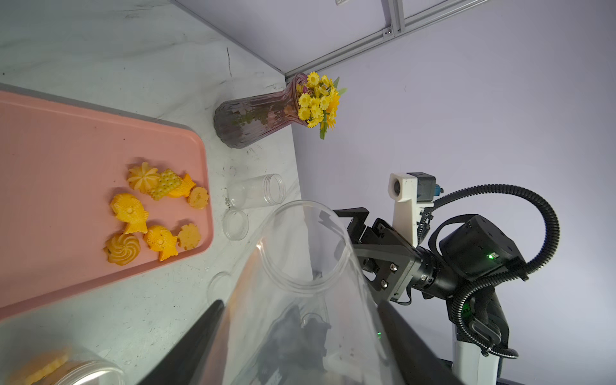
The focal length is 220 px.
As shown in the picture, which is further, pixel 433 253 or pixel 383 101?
pixel 383 101

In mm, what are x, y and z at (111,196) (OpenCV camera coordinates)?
(-272, 9, 307)

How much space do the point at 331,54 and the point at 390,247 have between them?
694 millimetres

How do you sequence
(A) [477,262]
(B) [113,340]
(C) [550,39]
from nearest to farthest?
(A) [477,262]
(B) [113,340]
(C) [550,39]

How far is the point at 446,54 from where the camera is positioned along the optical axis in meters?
0.609

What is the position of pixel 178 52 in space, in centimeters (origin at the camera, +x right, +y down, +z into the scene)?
(-24.5, -25.4, 42.5)

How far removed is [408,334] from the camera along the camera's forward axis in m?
0.074

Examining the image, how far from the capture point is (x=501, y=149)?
1.885 feet

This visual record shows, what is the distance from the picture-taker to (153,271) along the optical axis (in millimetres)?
347

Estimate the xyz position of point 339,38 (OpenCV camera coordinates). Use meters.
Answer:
(0.111, -0.437, 0.663)

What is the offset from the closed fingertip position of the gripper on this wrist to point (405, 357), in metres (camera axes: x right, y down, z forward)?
(0.033, 0.000, -0.025)

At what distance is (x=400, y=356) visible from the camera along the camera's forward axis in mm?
72

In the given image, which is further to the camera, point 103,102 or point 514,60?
point 514,60

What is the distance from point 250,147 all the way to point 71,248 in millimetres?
389

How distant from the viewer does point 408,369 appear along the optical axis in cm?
6.8

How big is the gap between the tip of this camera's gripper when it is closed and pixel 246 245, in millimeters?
466

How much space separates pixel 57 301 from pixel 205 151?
28.7 centimetres

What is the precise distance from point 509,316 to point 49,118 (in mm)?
1036

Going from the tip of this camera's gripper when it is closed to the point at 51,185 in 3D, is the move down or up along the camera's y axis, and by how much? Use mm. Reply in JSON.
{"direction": "up", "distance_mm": 55}

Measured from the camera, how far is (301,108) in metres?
0.373

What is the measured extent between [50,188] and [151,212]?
0.375 feet

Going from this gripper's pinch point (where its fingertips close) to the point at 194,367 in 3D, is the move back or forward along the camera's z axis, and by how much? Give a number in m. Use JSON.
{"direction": "back", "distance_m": 0.032}

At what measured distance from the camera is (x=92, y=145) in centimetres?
29.4

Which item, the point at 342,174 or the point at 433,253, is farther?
the point at 342,174

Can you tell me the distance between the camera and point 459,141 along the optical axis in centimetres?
61.6

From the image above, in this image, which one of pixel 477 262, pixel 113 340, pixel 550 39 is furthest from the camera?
pixel 550 39

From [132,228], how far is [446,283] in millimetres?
442
